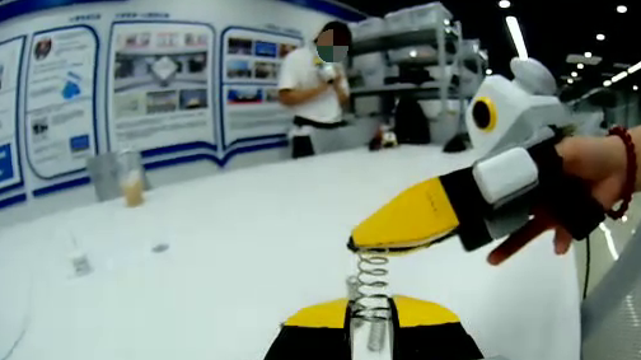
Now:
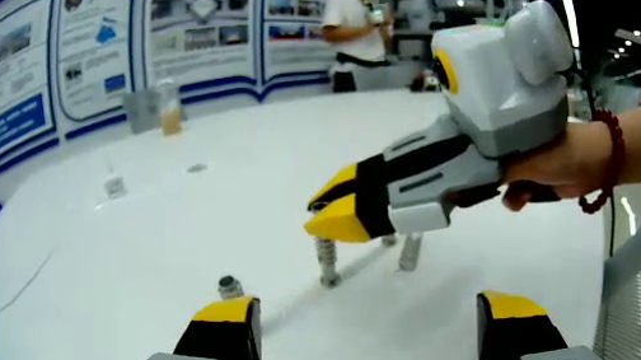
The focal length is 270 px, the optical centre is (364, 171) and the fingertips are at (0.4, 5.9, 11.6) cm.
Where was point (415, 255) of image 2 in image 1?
[383, 337]
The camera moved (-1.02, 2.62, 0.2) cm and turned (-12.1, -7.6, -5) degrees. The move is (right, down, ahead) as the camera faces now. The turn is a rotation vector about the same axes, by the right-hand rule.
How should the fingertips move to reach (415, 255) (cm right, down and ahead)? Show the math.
Same point in image 1: (383, 337)
Lens distortion: too large to triangulate
Depth by eye ≈ 24.3 cm
Right of the camera ≈ 4.9 cm
Down from the camera ≈ 7.9 cm
Offset = (right, down, depth) - fingertips = (4.9, 7.9, 24.3) - (0.4, 5.9, 11.6) = (4.5, 2.0, 12.7) cm
If I closed now, would that point be between the fingertips? no
